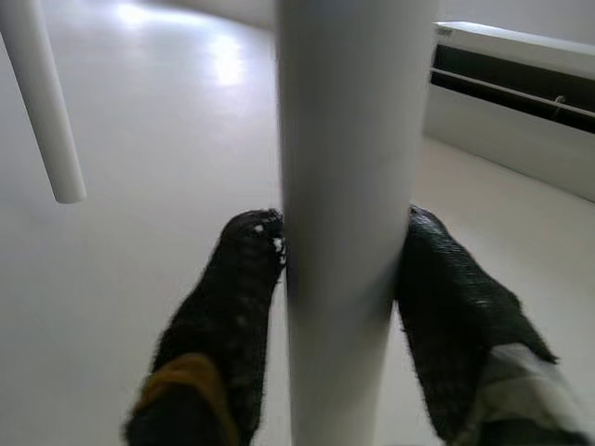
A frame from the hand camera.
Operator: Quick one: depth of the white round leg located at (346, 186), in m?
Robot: around 0.067 meters
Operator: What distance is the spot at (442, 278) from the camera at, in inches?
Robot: around 2.6 inches
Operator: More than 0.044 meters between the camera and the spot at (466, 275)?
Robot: yes
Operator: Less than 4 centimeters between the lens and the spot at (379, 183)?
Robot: no
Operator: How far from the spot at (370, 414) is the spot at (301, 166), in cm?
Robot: around 7.1 centimeters
